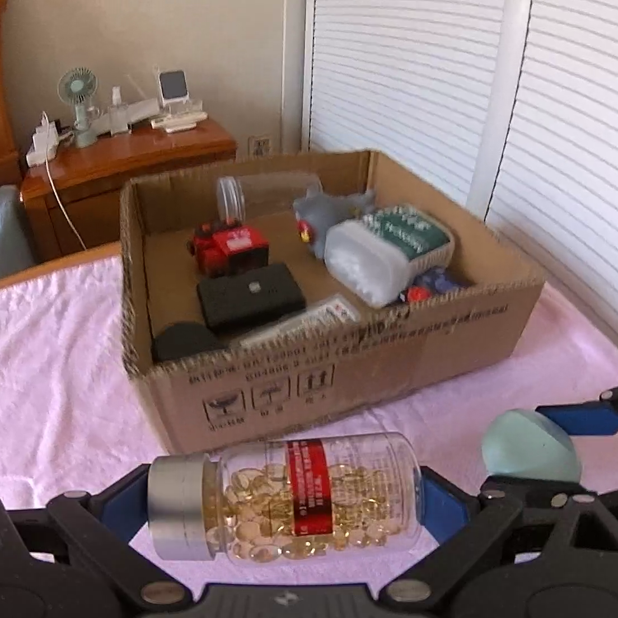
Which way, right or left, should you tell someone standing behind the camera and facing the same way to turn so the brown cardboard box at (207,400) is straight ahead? Left
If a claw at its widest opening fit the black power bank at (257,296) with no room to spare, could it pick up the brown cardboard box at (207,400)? No
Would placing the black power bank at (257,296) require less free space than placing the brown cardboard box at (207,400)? Yes
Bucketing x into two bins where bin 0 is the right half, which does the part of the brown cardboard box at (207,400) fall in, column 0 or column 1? Column 1
